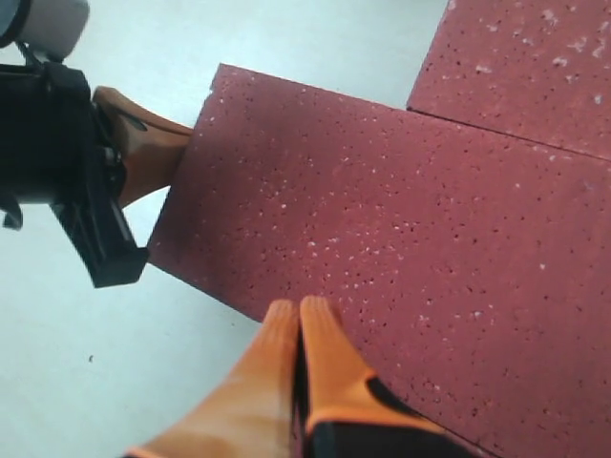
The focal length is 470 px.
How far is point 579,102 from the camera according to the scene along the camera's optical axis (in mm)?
191

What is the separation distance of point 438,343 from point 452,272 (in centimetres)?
3.0

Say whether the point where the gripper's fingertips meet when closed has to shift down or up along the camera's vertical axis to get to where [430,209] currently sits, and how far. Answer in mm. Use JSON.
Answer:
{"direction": "up", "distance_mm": 32}

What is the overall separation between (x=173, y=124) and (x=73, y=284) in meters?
0.159

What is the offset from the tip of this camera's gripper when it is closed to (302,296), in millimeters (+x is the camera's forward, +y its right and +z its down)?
(104, 0, 9)

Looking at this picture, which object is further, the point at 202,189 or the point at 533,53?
the point at 202,189

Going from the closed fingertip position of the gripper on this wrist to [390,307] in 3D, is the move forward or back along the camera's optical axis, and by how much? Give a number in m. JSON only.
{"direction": "forward", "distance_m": 0.087}

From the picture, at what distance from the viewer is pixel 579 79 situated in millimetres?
193

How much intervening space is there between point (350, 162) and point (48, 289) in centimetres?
26.3

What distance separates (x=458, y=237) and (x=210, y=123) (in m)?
0.147

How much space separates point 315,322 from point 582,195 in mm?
138

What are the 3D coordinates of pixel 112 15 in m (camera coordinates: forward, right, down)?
(0.376, -0.152, -0.154)

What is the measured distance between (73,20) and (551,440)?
0.875 feet

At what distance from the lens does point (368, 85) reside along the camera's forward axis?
0.915ft

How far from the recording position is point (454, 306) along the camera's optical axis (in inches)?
7.72

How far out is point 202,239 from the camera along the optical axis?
0.253m

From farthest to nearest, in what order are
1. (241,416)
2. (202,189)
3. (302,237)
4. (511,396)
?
(202,189) > (302,237) > (511,396) > (241,416)

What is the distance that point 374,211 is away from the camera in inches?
8.53

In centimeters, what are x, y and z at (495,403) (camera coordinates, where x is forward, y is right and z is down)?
(18.4, 7.4, 7.5)

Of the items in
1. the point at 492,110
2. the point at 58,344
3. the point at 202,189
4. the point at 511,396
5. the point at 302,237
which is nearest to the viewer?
the point at 511,396

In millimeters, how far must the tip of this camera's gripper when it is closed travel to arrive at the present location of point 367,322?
96

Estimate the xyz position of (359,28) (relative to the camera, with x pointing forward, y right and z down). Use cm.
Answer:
(28.8, 3.4, -11.1)

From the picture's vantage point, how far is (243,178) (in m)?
0.248

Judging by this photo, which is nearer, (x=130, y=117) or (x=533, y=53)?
(x=533, y=53)

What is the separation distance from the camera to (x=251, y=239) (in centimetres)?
24.1

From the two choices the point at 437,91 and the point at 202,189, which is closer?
the point at 437,91

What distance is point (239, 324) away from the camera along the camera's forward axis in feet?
0.937
